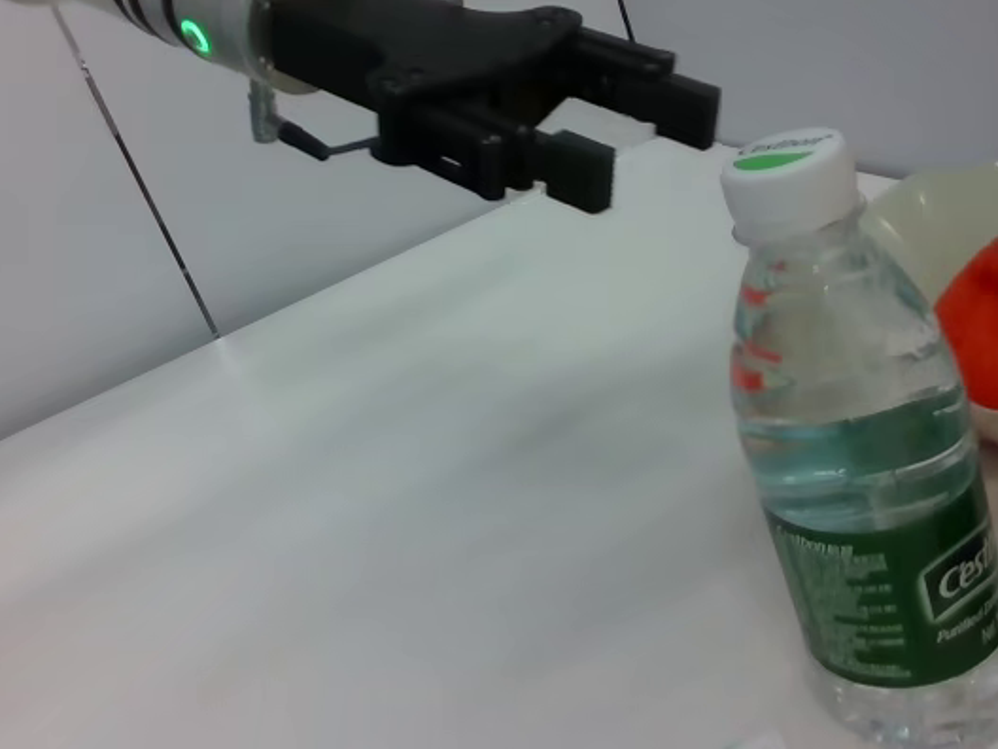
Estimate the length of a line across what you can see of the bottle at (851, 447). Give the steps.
Actual size ≈ 5.7 cm
Opposite edges: (753, 472), (968, 418)
Apparent size = √((968 − 753)² + (472 − 418)²) = 222 px
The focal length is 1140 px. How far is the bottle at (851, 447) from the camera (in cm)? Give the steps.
Distance = focal length × actual size / apparent size = 1140 × 5.7 / 222 = 29.3 cm
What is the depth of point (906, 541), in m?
0.300
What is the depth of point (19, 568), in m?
0.632
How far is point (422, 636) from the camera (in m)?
0.458
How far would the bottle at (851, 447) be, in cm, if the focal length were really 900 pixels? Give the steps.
Distance = focal length × actual size / apparent size = 900 × 5.7 / 222 = 23.1 cm
